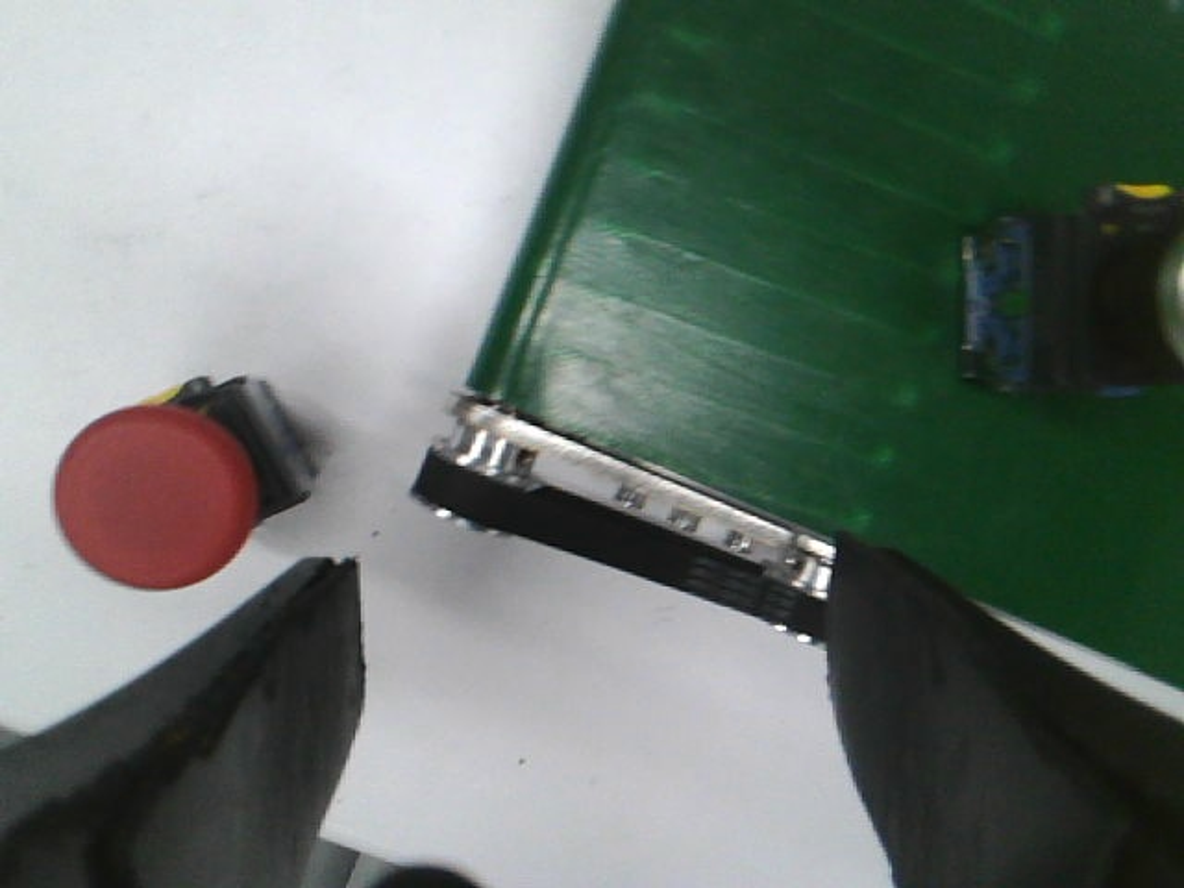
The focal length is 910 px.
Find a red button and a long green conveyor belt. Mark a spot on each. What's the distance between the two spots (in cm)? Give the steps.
Red button: at (154, 489), depth ~ 18.5 cm
Long green conveyor belt: at (729, 309), depth ~ 20.3 cm
Gap across the image ~ 12.5 cm
Depth gap = 20.3 - 18.5 = 1.8 cm
Distance = sqrt(gap across the image**2 + depth gap**2) = sqrt(12.5**2 + 1.8**2) = 12.6 cm
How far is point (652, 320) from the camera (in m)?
0.200
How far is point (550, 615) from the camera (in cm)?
27.4
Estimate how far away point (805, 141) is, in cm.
20.2
